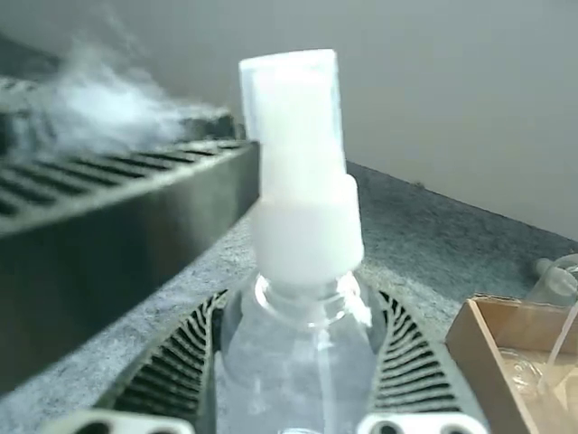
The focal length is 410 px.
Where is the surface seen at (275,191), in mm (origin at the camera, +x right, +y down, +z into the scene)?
(-5, -5, 77)

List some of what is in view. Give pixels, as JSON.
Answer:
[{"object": "clear bottle", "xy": [298, 371]}]

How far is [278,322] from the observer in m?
0.088

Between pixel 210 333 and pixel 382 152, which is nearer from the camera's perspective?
pixel 210 333

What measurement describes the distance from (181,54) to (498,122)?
0.369 metres

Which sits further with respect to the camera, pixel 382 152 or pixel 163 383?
pixel 382 152

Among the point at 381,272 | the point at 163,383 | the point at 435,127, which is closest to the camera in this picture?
the point at 163,383

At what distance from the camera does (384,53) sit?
0.417 metres

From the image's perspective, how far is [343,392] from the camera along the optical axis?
88 millimetres

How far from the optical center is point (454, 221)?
422 mm

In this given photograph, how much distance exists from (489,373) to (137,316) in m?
0.210

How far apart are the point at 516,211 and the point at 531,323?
204 millimetres

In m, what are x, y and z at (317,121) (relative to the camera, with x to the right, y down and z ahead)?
(0.003, -0.017, 0.072)

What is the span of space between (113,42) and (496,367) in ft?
1.812

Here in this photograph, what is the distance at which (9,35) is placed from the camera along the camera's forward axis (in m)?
0.582

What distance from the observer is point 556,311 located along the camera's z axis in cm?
26.5

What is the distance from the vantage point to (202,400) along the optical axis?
0.266ft

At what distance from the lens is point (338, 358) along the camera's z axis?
0.087 m
